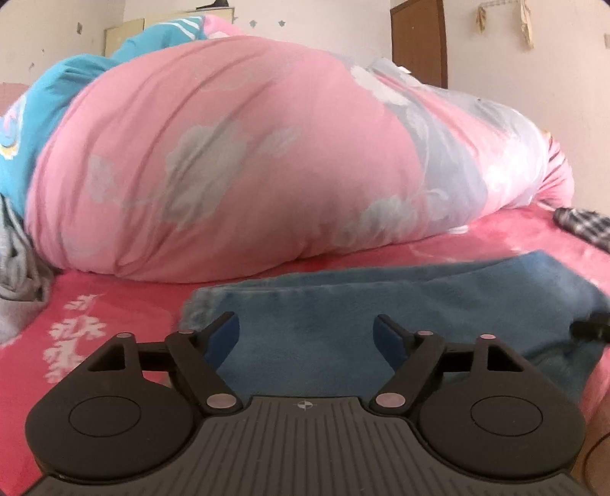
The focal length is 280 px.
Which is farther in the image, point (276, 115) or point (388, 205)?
point (388, 205)

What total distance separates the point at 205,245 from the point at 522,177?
578 mm

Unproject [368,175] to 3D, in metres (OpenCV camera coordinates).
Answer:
(0.064, -0.082, 0.294)

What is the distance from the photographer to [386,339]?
11.3 centimetres

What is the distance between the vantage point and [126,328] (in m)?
0.220

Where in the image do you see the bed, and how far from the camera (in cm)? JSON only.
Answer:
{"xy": [95, 305], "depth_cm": 24.5}

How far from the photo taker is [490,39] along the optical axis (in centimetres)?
120.7

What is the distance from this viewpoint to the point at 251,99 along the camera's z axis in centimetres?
25.6

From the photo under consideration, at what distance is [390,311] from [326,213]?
0.123 metres

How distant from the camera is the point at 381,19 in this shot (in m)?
2.158

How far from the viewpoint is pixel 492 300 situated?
9.26 inches

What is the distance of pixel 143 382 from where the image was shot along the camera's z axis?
6.2 cm

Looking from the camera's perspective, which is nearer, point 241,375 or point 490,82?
point 241,375

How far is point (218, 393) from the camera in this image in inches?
2.50

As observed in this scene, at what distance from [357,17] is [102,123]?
3014mm

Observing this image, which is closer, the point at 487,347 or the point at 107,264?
the point at 487,347

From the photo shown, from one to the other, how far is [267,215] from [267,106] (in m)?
0.113

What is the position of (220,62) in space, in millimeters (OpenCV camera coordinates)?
(-98, -212, 257)
